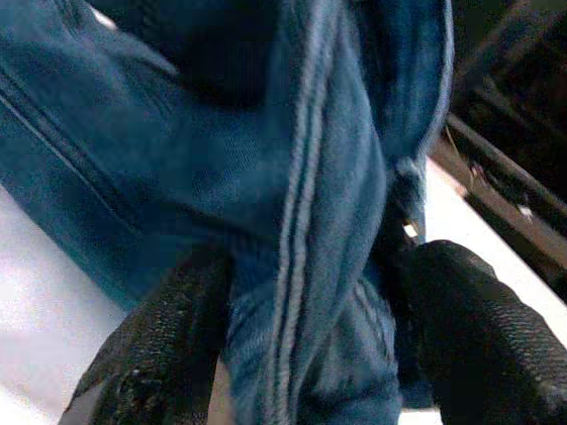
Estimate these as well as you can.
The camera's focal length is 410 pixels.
Input: What's the range from the camera to the surface at (130, 367)?
Output: 2.4 in
Input: Compare the depth of the surface at (351, 418) and the surface at (165, 400). Which is farther?
Output: the surface at (351, 418)
Input: distance camera the surface at (72, 96)
Output: 6.5 in
